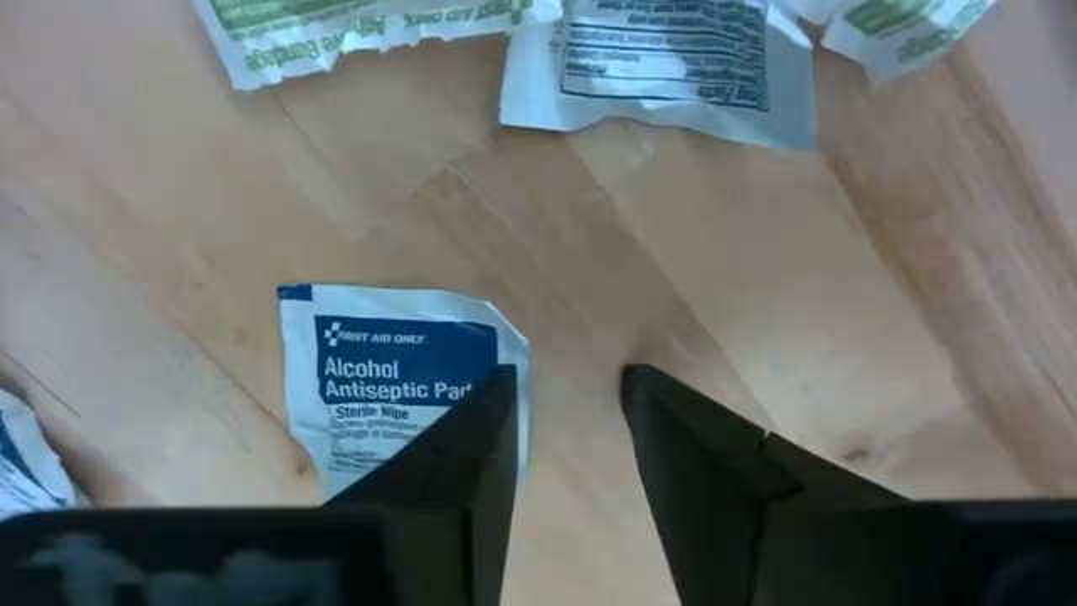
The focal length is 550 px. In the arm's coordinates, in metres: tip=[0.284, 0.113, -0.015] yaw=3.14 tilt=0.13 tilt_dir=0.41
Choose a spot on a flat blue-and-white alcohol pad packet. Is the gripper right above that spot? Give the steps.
Flat blue-and-white alcohol pad packet: pixel (406, 386)
Spot straight below the gripper: (586, 371)
Offset right in the image ≈ -0.038 m
Offset up in the image ≈ -0.002 m
Image right, in the arm's axes = (cos(yaw), sin(yaw)) = (cos(3.14), sin(3.14)) = (-1.000, 0.002)
Image up, in the arm's axes = (-sin(yaw), cos(yaw)) = (-0.002, -1.000)
Move = offset right * image right + offset up * image up = -0.038 * (-1.000, 0.002) + (-0.002) * (-0.002, -1.000) = (0.038, 0.002) m
New position = tip + move = (0.284, 0.113) + (0.038, 0.002) = (0.322, 0.115) m
Length of the move = sqrt(0.038^2 + 0.002^2) = 0.038 m
Lined up (within 0.02 m)? 0.038 >= 0.02, so no
